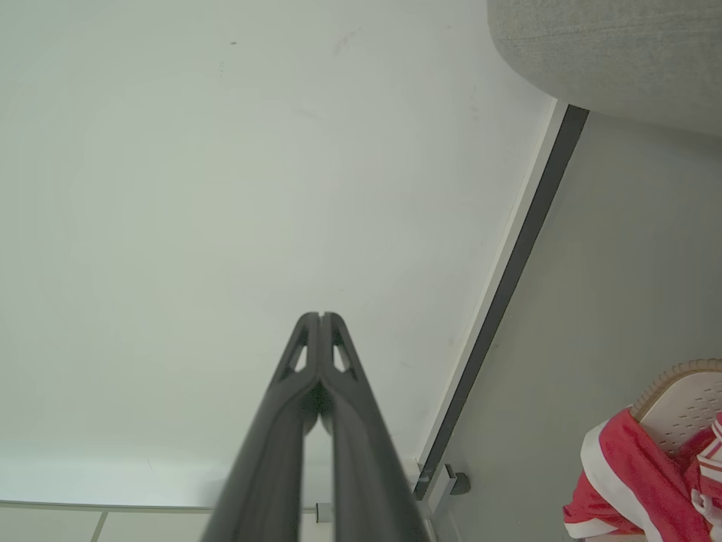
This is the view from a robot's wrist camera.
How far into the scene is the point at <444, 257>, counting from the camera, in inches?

30.3 in.

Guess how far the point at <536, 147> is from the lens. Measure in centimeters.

That's 69.3 cm.

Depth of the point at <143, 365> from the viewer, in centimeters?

It's about 78.4 cm away.

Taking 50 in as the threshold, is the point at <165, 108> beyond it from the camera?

no

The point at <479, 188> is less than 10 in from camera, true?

no

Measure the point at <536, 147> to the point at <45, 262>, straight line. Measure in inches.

They're about 36.8 in apart.

